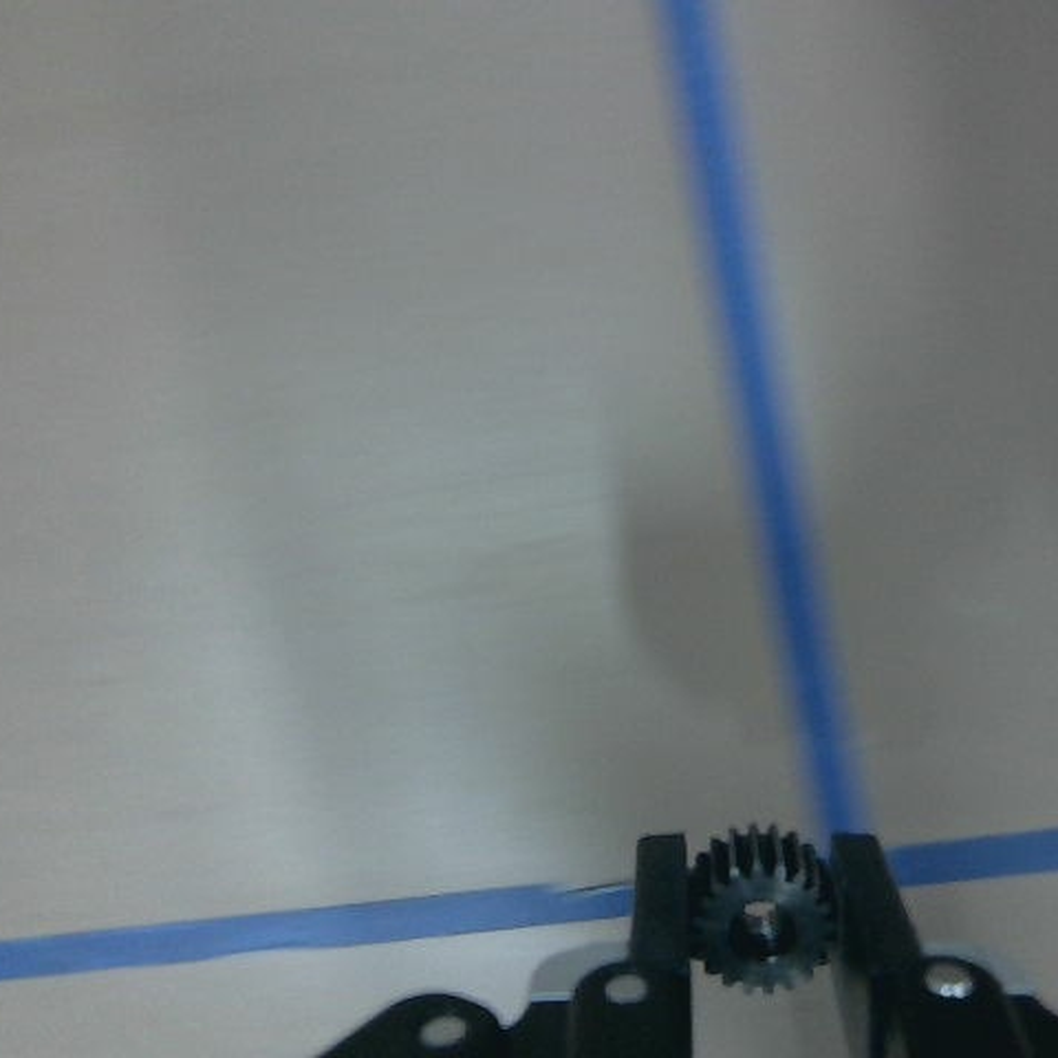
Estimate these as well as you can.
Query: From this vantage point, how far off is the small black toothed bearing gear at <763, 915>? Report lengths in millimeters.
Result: 145 mm.
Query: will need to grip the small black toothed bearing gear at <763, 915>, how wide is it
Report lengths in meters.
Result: 0.018 m.
